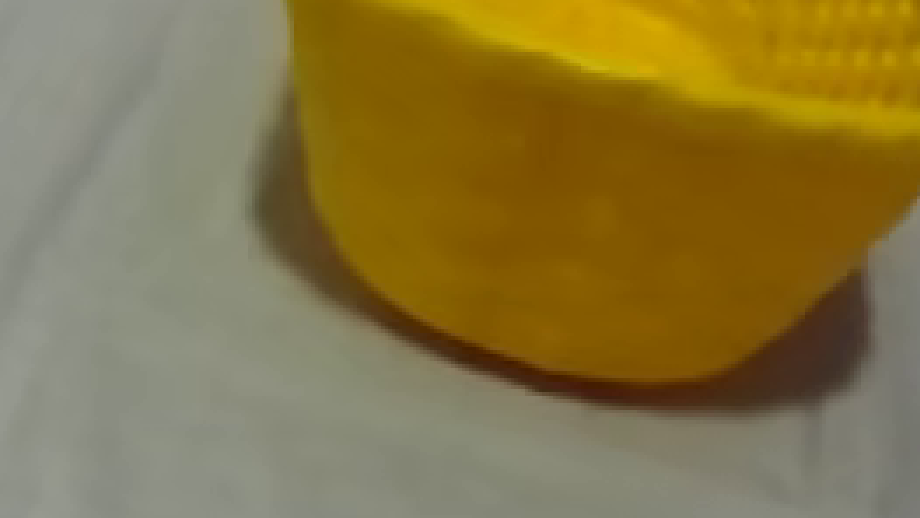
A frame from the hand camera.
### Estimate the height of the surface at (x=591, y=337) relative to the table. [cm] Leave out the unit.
2.3

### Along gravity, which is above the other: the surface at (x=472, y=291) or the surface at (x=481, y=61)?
surface at (x=481, y=61)

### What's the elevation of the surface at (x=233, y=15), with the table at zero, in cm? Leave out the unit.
0.0

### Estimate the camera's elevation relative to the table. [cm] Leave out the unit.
26.0

